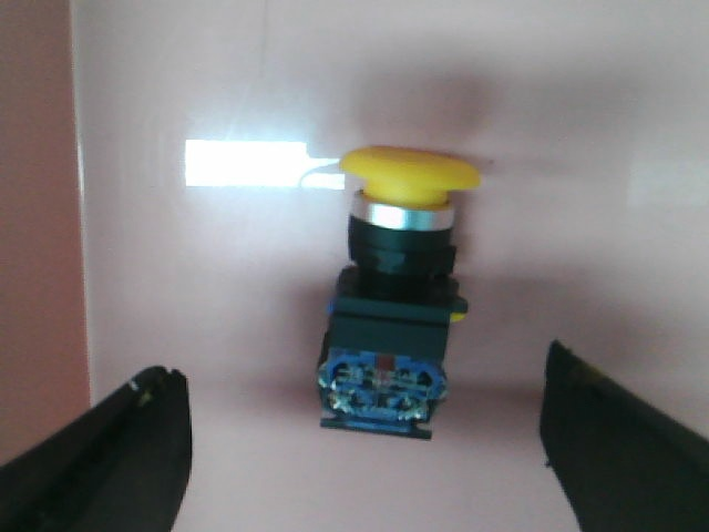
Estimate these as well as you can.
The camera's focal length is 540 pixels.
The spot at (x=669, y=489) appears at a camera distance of 2.8in.
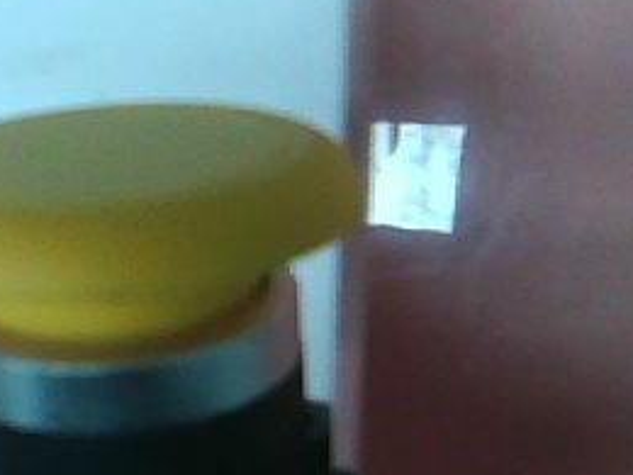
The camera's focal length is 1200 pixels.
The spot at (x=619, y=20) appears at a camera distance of 10.5in.
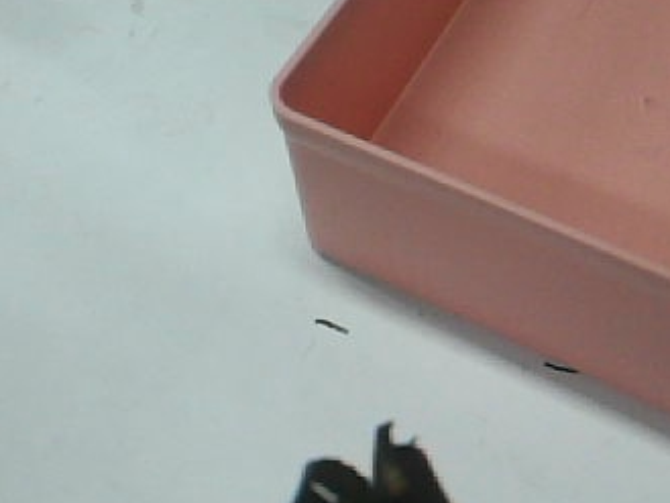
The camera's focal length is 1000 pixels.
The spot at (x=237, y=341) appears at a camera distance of 16.7in.
